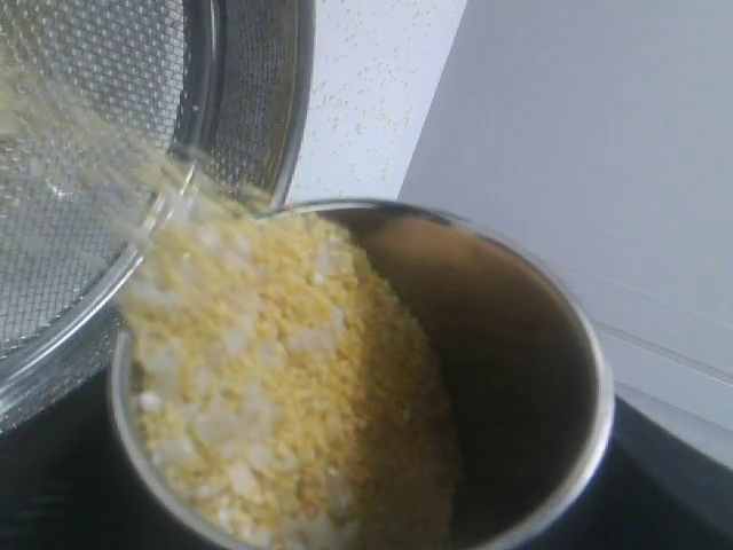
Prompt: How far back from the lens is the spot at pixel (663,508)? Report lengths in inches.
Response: 2.6 in.

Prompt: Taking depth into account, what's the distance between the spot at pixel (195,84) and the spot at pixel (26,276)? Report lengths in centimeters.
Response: 8.8 cm.

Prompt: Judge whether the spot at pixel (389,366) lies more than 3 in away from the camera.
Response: Yes.

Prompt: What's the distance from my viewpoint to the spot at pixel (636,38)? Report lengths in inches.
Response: 31.0 in.

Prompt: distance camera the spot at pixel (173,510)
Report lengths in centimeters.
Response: 6.2 cm.

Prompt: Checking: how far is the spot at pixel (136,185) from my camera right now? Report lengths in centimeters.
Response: 20.4 cm.

